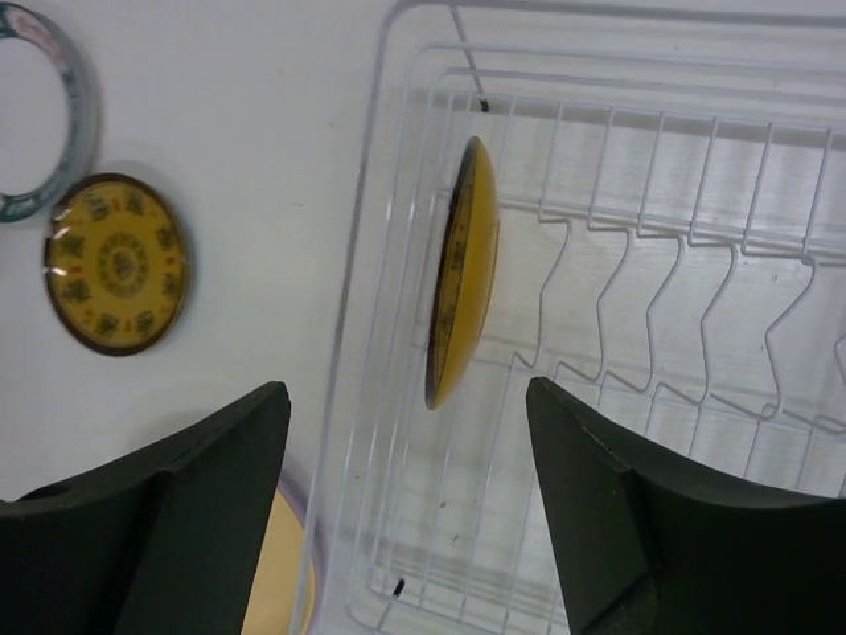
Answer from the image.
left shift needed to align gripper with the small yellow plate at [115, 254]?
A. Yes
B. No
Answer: A
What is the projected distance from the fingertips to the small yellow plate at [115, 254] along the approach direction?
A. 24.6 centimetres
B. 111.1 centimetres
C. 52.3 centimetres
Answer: A
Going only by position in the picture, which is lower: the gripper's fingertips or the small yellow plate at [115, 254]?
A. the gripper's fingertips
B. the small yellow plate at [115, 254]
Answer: A
